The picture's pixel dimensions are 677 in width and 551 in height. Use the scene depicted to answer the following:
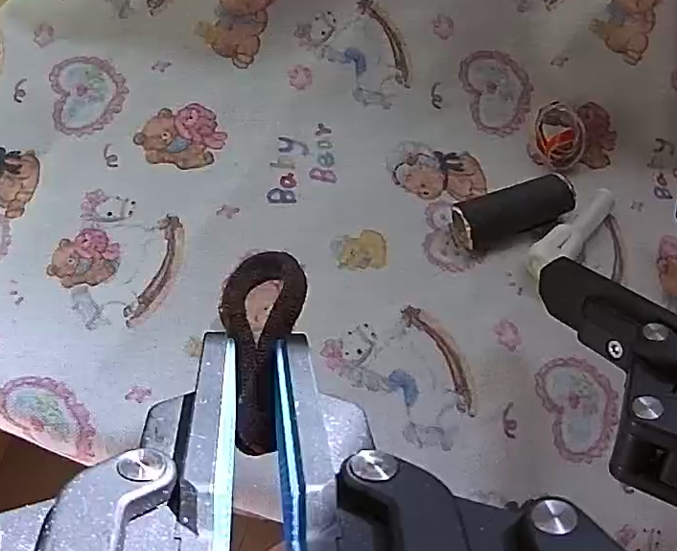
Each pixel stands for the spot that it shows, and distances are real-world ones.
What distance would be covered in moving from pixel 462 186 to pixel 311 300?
7.6 cm

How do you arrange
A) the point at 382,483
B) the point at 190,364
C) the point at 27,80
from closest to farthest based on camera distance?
1. the point at 382,483
2. the point at 190,364
3. the point at 27,80

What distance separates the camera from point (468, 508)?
0.265 feet

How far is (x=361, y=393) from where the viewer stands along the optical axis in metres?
0.174

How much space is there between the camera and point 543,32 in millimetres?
223

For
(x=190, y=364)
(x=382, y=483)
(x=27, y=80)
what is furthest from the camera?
(x=27, y=80)

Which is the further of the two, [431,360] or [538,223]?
[538,223]

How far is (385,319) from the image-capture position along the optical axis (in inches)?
7.38

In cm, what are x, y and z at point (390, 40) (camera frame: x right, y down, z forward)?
(2.3, -9.4, 22.7)

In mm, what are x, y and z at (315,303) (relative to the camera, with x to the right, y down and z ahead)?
(-7, 9, 186)

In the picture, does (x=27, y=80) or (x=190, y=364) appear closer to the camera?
(x=190, y=364)

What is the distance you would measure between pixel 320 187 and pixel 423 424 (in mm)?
90

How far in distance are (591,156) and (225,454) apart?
210mm

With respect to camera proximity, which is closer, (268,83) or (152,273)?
(152,273)

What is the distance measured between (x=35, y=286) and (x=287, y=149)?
4.04 inches

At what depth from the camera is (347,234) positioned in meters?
0.201

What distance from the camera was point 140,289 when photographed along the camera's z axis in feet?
0.585

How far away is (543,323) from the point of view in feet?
0.638

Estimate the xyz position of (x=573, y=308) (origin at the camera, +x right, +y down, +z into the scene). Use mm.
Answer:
(69, 11, 164)

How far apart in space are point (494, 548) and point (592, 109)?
208mm

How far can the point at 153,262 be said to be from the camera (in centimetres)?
18.4

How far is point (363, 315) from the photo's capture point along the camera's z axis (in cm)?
18.7

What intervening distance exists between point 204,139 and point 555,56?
0.491 feet
